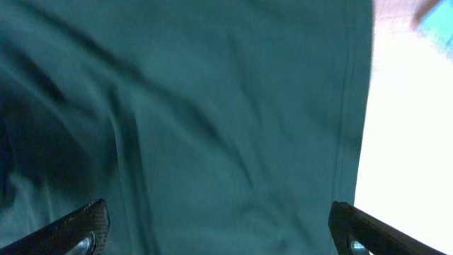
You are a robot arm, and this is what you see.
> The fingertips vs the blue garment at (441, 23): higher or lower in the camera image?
lower
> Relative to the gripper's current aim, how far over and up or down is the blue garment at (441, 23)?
0.151 m right, 0.071 m up
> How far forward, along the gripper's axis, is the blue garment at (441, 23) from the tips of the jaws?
0.104 m
